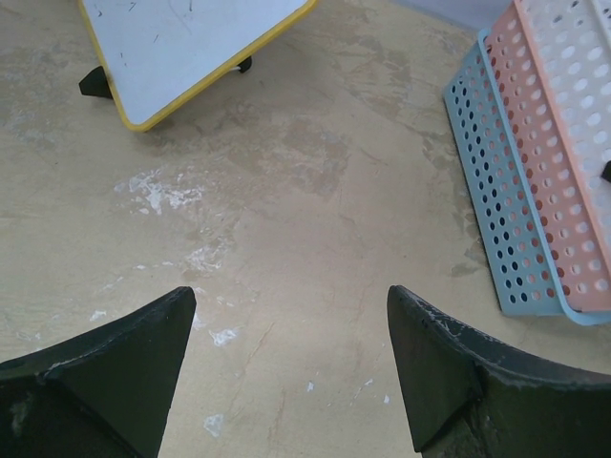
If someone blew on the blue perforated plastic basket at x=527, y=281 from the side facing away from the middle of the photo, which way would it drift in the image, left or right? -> Left
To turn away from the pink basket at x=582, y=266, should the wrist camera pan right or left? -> Left
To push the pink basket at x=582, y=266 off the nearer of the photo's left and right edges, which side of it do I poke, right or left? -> Left
